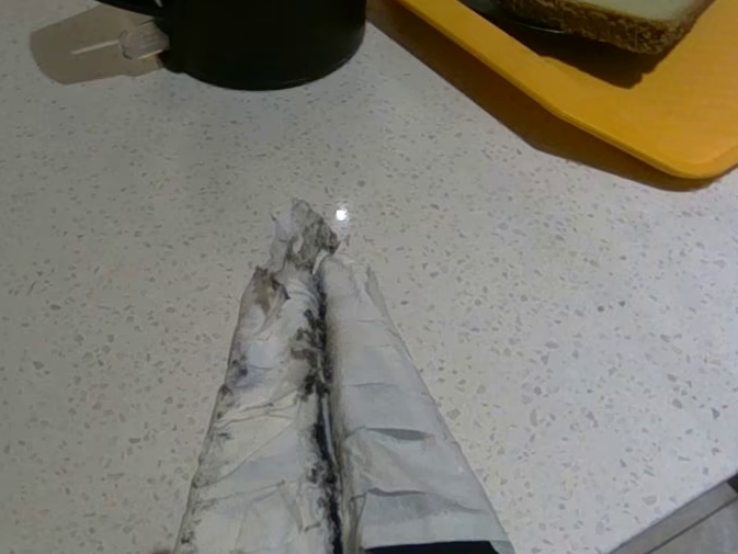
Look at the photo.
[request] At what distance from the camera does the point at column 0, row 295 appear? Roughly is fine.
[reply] Somewhere near 0.34 metres.
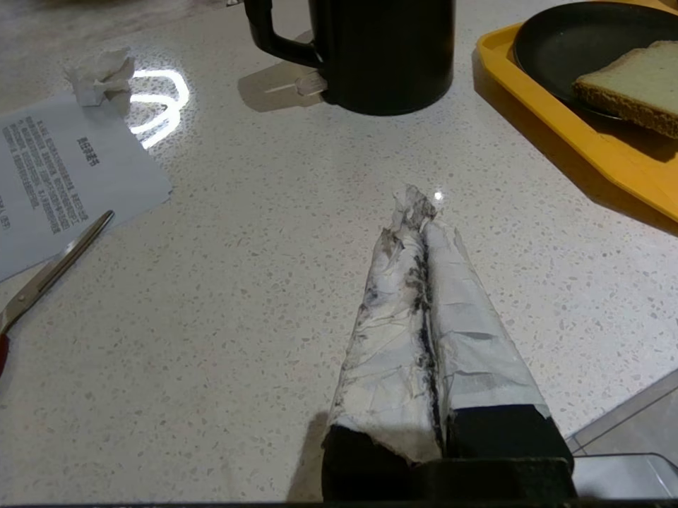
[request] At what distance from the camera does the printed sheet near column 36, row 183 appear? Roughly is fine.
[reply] Somewhere near 0.46 metres.
